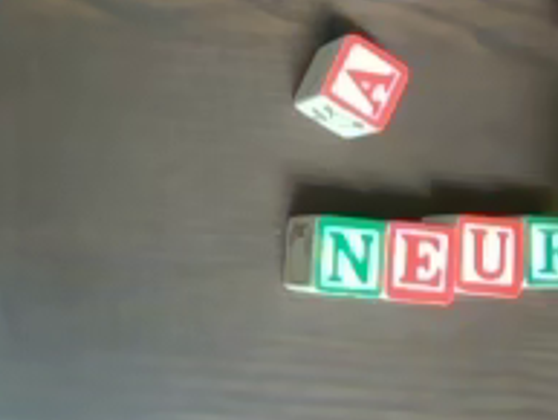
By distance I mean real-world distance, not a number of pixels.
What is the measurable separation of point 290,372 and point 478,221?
96 mm

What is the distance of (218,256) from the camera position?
1.249ft

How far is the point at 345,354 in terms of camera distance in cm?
39.9

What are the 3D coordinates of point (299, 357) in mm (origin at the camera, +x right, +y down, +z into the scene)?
(7, 59, 392)

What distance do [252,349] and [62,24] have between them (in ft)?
0.491

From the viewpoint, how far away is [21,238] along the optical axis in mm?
352

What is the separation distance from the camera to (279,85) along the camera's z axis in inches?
15.48

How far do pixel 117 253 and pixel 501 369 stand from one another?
0.175 m

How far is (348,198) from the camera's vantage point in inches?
15.86

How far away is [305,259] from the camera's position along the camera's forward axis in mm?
376

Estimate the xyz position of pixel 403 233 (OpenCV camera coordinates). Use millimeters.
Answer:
(47, 8, 377)

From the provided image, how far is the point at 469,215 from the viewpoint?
1.389 ft

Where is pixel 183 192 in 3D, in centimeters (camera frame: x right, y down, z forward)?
(-3.9, -0.7, 37.6)

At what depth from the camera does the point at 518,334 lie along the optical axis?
1.409ft

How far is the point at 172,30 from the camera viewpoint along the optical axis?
377 mm

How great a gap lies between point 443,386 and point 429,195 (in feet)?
0.262
